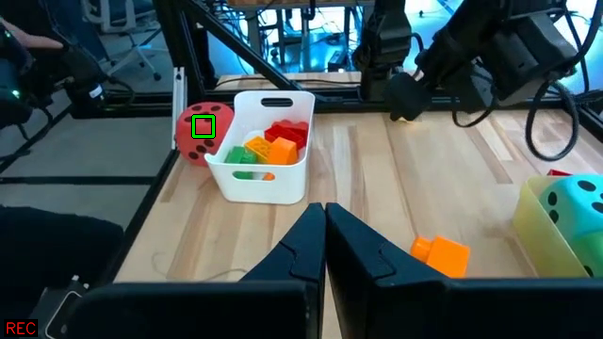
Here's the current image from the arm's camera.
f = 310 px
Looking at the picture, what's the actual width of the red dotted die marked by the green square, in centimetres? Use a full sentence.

The red dotted die marked by the green square is approximately 7.8 cm in width.

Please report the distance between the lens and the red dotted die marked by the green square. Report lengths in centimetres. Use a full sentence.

The distance between the lens and the red dotted die marked by the green square is 46.4 cm.

